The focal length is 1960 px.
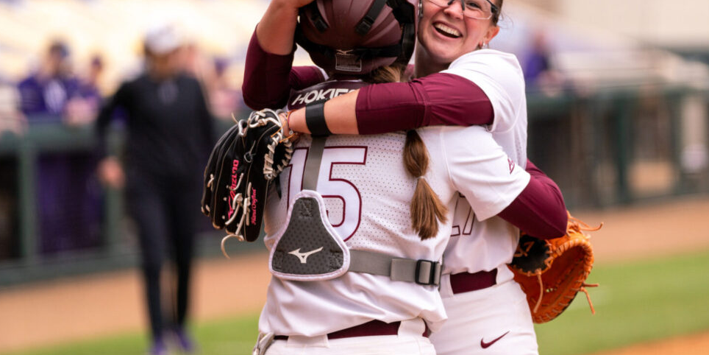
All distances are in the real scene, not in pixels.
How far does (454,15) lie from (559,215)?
0.57m

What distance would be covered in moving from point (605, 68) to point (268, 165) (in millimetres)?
33815

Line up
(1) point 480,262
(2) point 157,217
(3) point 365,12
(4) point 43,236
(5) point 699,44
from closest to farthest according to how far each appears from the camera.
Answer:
(3) point 365,12
(1) point 480,262
(2) point 157,217
(4) point 43,236
(5) point 699,44

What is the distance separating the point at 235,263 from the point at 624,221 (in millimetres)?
7510

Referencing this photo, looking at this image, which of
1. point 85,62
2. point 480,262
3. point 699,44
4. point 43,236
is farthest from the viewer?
point 699,44

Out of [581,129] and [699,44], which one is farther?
[699,44]

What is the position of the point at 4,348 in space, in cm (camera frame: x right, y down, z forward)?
(-244, 118, 1368)

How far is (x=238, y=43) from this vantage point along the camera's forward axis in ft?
93.7

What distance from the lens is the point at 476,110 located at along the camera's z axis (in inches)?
169

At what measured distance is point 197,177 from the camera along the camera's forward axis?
13115 millimetres

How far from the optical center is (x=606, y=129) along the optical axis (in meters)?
26.6

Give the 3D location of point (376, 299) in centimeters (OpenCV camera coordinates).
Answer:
(5, 25, 410)

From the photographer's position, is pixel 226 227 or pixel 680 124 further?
pixel 680 124

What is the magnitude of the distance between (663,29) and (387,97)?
42024mm

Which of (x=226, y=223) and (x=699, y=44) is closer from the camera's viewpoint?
(x=226, y=223)

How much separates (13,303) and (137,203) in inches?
166

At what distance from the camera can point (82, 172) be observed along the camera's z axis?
59.0ft

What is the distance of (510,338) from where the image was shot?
5.01 metres

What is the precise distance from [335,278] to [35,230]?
13457 millimetres

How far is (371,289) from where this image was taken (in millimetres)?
4061

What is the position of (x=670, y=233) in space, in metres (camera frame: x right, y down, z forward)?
(3.87, 0.69, 23.94)

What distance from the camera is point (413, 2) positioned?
4.30 meters

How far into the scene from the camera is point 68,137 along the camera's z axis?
18.0 meters
